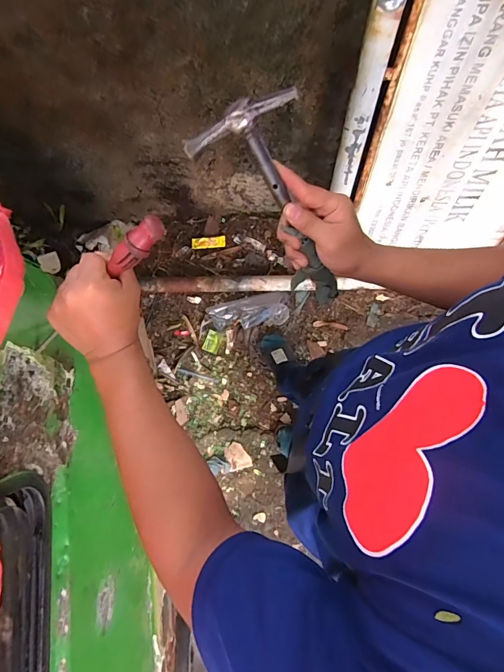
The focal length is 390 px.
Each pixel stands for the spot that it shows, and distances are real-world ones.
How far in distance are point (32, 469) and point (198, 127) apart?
89.1 centimetres

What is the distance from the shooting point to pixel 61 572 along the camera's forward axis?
0.466 metres

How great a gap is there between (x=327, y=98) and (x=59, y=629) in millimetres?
1115

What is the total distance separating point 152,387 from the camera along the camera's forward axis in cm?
38.9

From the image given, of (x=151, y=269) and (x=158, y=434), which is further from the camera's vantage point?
(x=151, y=269)

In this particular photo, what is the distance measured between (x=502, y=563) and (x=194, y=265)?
135.0cm

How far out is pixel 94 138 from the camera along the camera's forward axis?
1057 mm

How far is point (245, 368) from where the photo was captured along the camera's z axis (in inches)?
55.90

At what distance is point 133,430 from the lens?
1.158 ft

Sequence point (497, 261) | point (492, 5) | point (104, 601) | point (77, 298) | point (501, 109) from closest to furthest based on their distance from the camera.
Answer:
1. point (77, 298)
2. point (497, 261)
3. point (104, 601)
4. point (492, 5)
5. point (501, 109)

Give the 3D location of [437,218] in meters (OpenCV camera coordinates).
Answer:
(0.545, -0.347, 1.149)

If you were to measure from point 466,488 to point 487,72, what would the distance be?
0.921 m

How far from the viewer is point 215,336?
143.8 centimetres

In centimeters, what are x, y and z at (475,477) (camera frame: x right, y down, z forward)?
(11.6, 7.3, 20.2)

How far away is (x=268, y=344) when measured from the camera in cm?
138.5

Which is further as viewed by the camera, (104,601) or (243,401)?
(243,401)

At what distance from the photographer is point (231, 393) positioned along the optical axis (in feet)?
4.640

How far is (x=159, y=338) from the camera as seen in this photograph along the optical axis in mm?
1429

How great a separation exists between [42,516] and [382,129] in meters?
0.971

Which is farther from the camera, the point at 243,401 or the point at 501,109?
the point at 243,401

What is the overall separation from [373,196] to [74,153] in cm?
85.4

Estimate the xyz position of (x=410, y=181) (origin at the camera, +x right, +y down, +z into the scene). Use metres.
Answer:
(0.420, -0.410, 1.034)

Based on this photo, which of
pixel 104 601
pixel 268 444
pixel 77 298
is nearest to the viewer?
pixel 77 298
